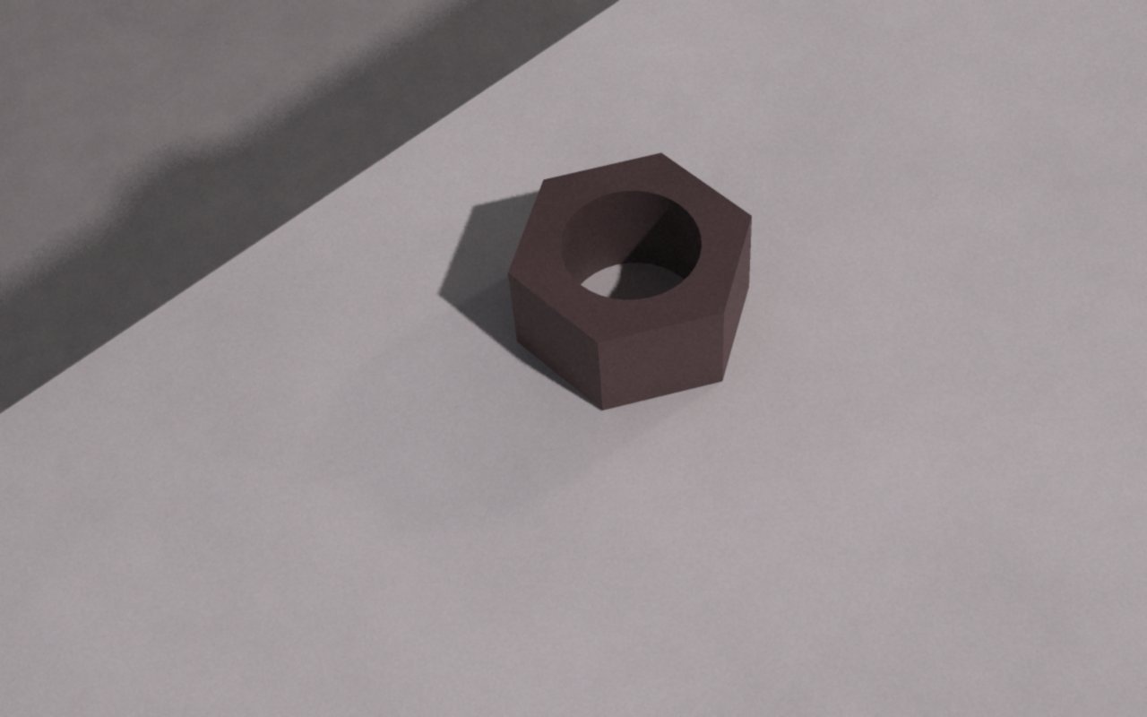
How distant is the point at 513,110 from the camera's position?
36.6 centimetres

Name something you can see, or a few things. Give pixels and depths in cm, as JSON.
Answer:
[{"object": "nut", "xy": [627, 230], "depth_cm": 33.3}]

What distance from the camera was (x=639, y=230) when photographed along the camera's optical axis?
13.11 inches

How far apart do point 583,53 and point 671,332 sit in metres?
0.090

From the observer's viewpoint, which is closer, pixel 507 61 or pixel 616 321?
pixel 616 321

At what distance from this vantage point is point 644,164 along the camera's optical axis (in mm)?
328

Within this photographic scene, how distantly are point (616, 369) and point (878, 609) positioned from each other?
0.060m

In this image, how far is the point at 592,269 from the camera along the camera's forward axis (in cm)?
33.8

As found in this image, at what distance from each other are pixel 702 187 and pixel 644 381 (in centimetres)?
3.7

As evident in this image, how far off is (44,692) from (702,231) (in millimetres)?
135

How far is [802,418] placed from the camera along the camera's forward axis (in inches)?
12.51

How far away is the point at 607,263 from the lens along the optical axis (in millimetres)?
339

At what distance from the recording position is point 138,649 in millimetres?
298

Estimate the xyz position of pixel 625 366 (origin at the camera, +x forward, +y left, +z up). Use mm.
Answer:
(312, -9, -1)

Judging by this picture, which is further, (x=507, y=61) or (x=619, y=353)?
(x=507, y=61)

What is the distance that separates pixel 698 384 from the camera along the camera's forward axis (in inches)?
12.67

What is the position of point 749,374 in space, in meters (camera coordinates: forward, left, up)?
(0.324, -0.032, -0.003)

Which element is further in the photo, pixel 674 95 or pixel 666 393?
pixel 674 95
